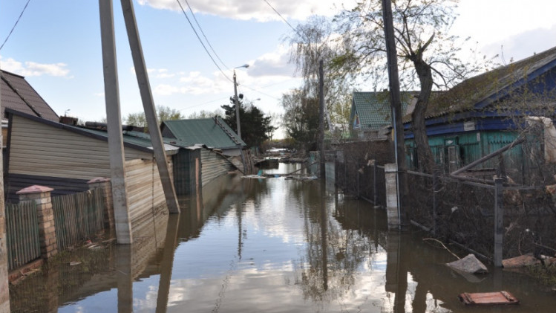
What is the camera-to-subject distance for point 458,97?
14281 mm

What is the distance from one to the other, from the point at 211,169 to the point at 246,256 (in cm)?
2347

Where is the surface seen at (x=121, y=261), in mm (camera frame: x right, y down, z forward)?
(-2955, 1975, 8912)

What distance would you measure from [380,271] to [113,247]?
5.64 metres

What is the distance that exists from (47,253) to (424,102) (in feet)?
34.1

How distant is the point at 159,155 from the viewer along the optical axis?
1420 centimetres

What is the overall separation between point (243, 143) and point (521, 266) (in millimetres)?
37803

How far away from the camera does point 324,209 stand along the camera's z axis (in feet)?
54.4

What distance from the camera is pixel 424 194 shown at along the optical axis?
10.9 metres

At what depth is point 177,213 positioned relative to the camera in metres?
15.7

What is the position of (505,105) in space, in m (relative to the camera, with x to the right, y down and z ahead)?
(4.68, -1.04, 10.12)

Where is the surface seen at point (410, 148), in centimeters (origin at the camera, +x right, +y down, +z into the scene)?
(574, -35, 2120)

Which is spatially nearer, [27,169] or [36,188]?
[36,188]

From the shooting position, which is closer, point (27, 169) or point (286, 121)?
point (27, 169)

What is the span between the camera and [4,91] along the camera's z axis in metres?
18.7

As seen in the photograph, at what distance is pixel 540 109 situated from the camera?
902 centimetres

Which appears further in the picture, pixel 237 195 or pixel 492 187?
pixel 237 195

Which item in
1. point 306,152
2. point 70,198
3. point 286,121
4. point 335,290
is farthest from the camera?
point 286,121

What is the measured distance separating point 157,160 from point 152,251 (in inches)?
191

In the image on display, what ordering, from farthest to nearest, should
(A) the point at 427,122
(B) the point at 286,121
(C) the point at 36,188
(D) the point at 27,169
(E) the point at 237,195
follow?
(B) the point at 286,121
(E) the point at 237,195
(A) the point at 427,122
(D) the point at 27,169
(C) the point at 36,188

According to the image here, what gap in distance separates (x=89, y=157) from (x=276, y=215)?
594cm

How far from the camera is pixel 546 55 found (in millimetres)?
15676

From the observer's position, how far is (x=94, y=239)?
35.7 feet
